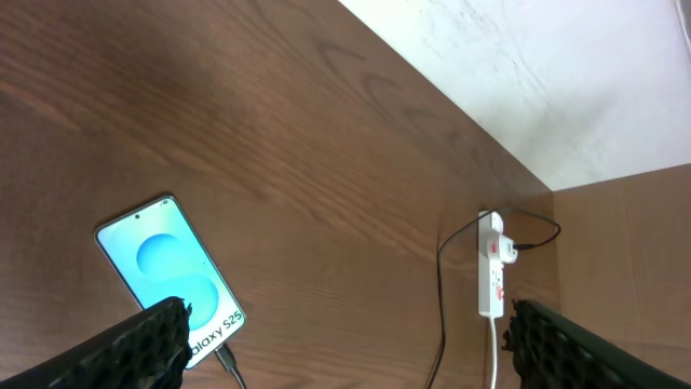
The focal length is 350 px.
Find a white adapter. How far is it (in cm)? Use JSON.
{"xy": [498, 253], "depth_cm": 64.5}
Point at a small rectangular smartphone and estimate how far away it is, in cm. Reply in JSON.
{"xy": [149, 243], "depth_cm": 30.3}
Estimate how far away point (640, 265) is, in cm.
84.2
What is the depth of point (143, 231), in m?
0.301
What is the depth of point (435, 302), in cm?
57.2
